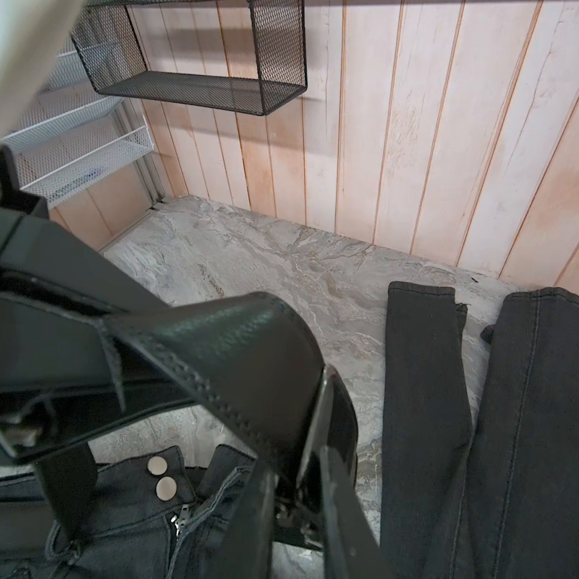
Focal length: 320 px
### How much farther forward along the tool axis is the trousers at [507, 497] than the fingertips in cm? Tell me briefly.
Roughly 13.1 cm ahead of the tips.

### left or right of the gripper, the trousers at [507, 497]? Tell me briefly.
My answer: right.

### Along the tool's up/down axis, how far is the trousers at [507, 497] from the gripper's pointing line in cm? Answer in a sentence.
Nudge it 21.9 cm down.

